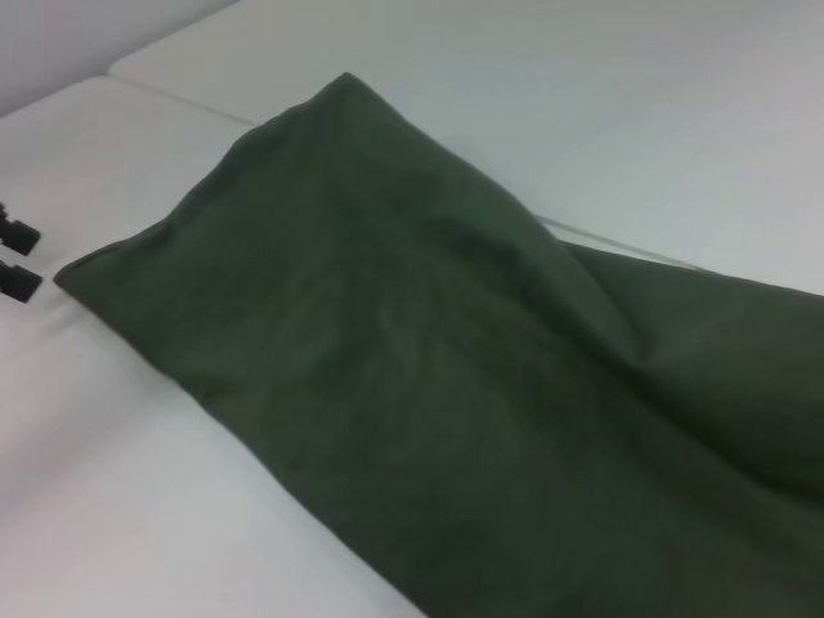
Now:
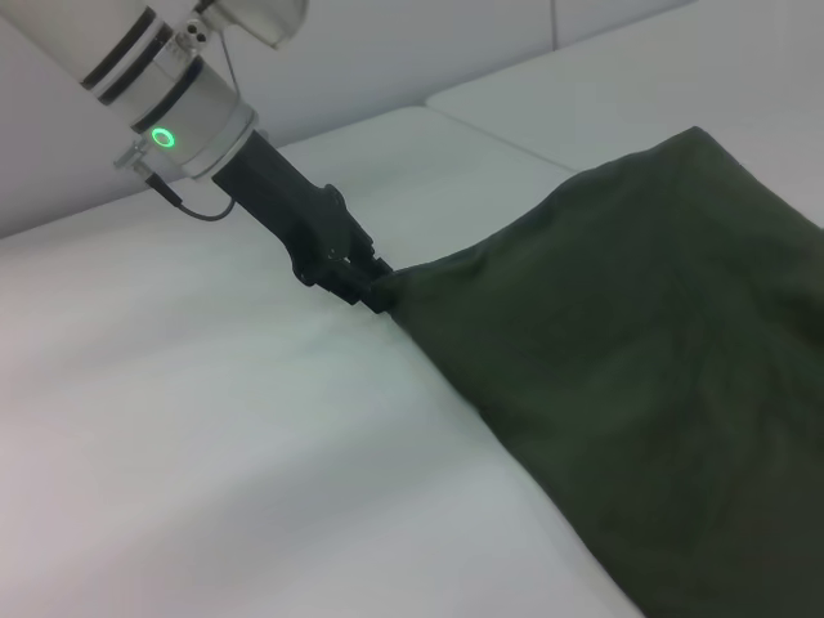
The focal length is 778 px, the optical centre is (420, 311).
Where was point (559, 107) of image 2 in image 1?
[243, 62]
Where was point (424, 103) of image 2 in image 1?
[106, 72]
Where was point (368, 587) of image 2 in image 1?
[75, 576]
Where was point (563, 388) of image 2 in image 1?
[256, 341]
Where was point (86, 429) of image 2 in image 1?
out of view
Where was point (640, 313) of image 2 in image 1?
[323, 257]
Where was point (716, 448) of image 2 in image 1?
[388, 367]
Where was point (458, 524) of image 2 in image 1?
[161, 493]
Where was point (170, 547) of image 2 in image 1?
out of view
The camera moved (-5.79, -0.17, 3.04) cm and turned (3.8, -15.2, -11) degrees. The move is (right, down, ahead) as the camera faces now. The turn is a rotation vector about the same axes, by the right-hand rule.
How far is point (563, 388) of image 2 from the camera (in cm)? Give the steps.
Match in image 1: (256, 341)
Lens distortion: small
Corrected for the turn = (256, 341) rotated by (-3.8, 15.2, 11) degrees = (456, 380)
Shift in x = 456 - 563 = -107 px
Pixels from centre = 456 - 420 = 36 px
Depth = (focal length * move right - pixels from centre * move ahead) / shift = (778 * (-5.79) - 36 * 3.04) / (-107) = (-4504.62 - 109.44) / (-107) = -4614.06 / (-107) = 43.1 cm
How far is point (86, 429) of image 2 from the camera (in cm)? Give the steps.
Match in image 1: out of view, so can't triangulate
Estimated depth ~ 48.1 cm
